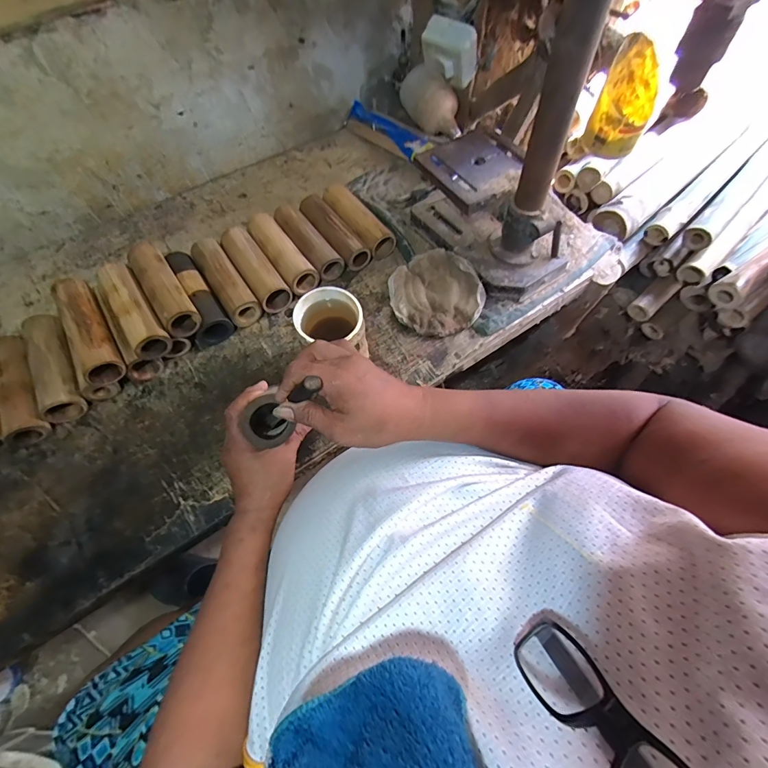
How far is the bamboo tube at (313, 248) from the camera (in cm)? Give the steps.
Opposite edges: (281, 205), (337, 278)
Actual size: about 17.0 cm
Size in pixels = sqrt((337 - 281)^2 + (278 - 205)^2) = 92 px
Focal length: about 390 px
Distance from the camera = focal length * actual size / size in pixels = 390 * 17.0 / 92 = 72.1 cm
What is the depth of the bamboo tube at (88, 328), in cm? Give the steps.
Opposite edges: (73, 278), (105, 387)
Actual size: about 17.0 cm
Size in pixels = sqrt((105 - 73)^2 + (387 - 278)^2) = 114 px
Distance from the camera = focal length * actual size / size in pixels = 390 * 17.0 / 114 = 58.2 cm
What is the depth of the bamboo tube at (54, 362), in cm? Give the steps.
Opposite edges: (31, 316), (68, 422)
Actual size: about 17.5 cm
Size in pixels = sqrt((68 - 31)^2 + (422 - 316)^2) = 112 px
Distance from the camera = focal length * actual size / size in pixels = 390 * 17.5 / 112 = 60.9 cm
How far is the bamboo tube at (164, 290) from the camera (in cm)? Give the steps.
Opposite edges: (134, 245), (191, 336)
Actual size: about 16.8 cm
Size in pixels = sqrt((191 - 134)^2 + (336 - 245)^2) = 107 px
Distance from the camera = focal length * actual size / size in pixels = 390 * 16.8 / 107 = 61.2 cm
